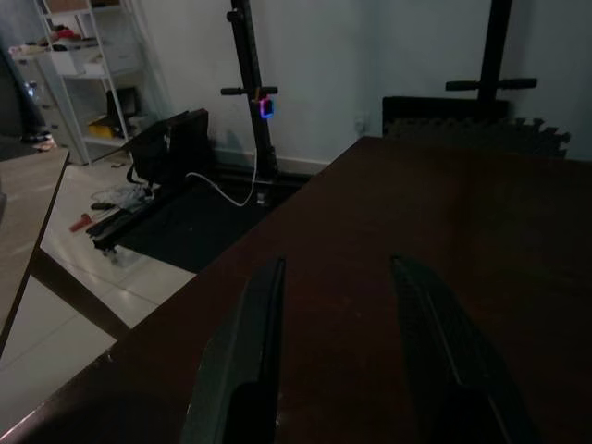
Prompt: Which of the point at <2, 241> and the point at <343, 376> is at the front, depth-wise?
Response: The point at <343, 376>

Prompt: How distant is the point at <413, 309> from the point at <319, 181>? A rough figure will do.
Response: About 37 centimeters

Prompt: Determine whether the point at <319, 181> or the point at <548, 323> is closer to the camera.
Response: The point at <548, 323>

Prompt: Can you tell how much farther the camera is from the point at <16, 210> than from the point at <131, 338>? A rough figure will do.
Response: About 20 centimeters

Prompt: Please tell me the depth of the point at <413, 309> as seen from the camera. A rough figure will do.
Response: About 9 centimeters

